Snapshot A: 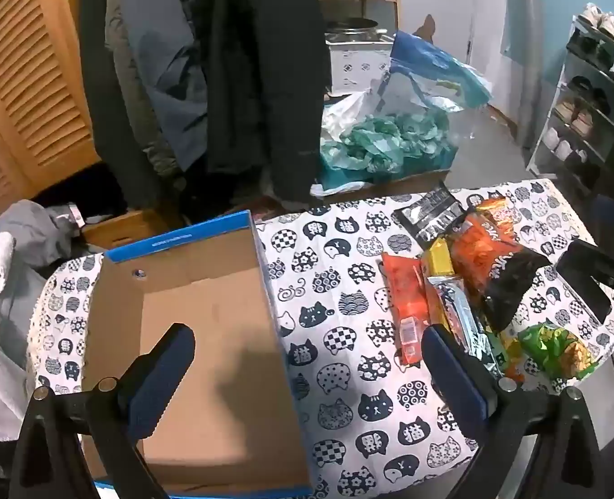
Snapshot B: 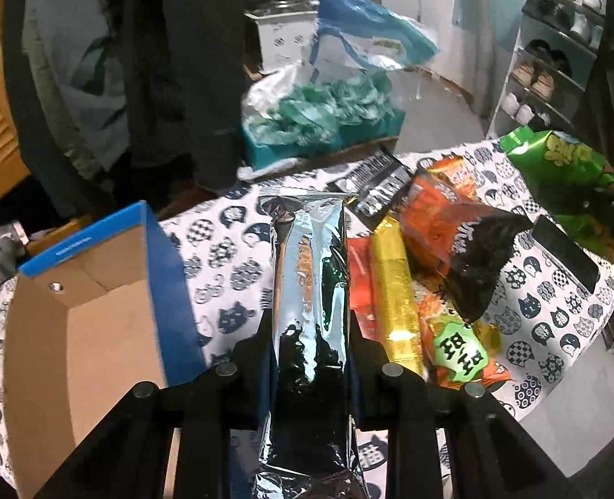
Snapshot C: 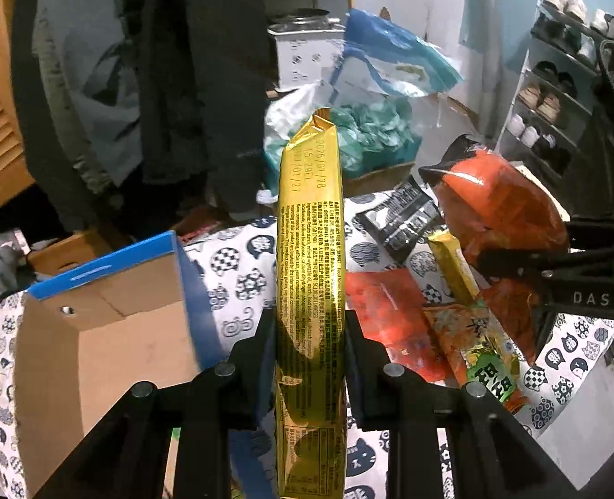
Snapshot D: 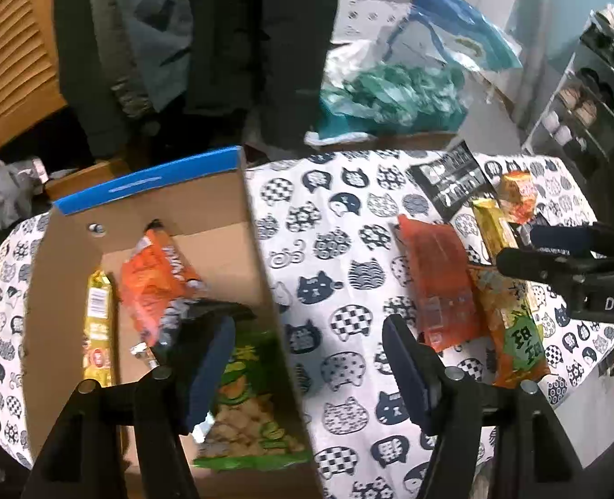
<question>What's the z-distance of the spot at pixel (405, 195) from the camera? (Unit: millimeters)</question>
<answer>344</answer>
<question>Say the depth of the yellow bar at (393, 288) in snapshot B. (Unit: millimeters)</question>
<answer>246</answer>
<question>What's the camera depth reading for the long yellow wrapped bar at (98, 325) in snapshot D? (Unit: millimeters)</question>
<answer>217</answer>
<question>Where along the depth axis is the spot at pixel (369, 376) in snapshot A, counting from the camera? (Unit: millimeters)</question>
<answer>290</answer>
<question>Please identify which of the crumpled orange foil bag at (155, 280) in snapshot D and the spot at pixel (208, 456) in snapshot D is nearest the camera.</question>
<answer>spot at pixel (208, 456) in snapshot D</answer>
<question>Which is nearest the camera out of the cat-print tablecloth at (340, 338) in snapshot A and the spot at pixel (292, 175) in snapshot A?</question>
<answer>cat-print tablecloth at (340, 338) in snapshot A</answer>
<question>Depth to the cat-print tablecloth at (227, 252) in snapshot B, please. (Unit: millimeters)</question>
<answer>327</answer>
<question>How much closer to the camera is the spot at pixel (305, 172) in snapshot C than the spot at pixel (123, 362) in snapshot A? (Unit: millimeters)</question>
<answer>160</answer>
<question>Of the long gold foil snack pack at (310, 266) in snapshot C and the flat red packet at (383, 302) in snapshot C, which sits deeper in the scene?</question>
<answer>flat red packet</answer>
